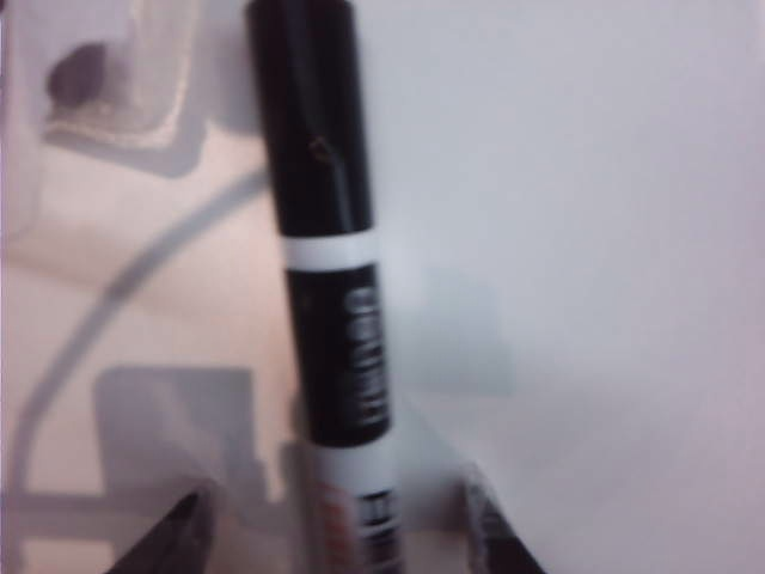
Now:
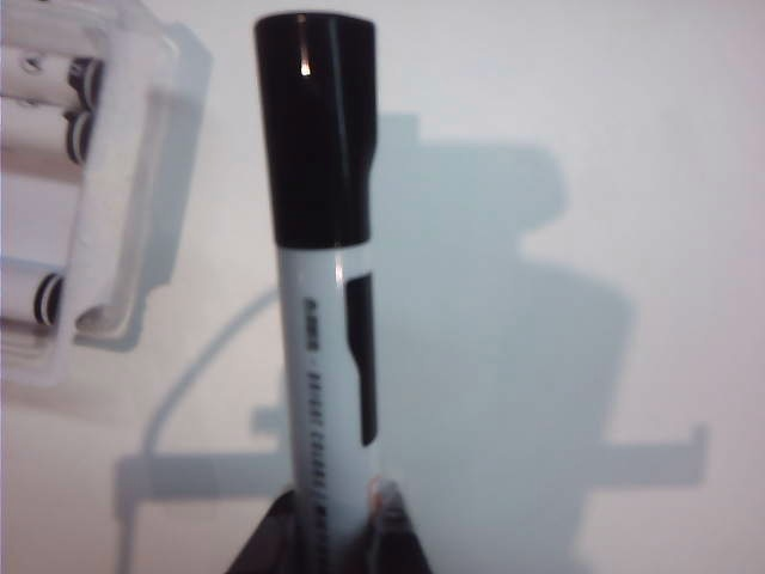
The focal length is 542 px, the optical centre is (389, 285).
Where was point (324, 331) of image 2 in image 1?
moved
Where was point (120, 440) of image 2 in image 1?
[170, 333]
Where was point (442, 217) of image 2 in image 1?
out of view
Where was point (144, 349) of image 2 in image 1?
[207, 176]
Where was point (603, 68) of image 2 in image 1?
out of view
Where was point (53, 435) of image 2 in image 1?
[57, 314]
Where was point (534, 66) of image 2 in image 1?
out of view
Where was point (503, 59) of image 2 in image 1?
out of view
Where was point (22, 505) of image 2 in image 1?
[17, 417]
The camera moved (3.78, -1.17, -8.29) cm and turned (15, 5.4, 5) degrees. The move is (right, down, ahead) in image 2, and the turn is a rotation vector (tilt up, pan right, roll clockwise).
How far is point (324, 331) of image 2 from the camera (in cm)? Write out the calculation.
In image 1: it moved, so can't triangulate
Estimated depth ≈ 7.1 cm
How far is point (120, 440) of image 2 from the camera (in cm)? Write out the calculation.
In image 1: (170, 333)
Lens distortion: small
Without the rotation = (170, 333) rotated by (-15, -5.4, -5) degrees = (103, 513)
Parallax in y = 513 - 440 = 73 px
Pixels from centre = 513 - 285 = 228 px
Depth = (focal length · move down - pixels from centre · move ahead) / parallax = (542 · (-1.17) - 228 · (-8.29)) / 73 = (-634.14 - (-1890.12)) / 73 = 1255.98 / 73 = 17.2 cm
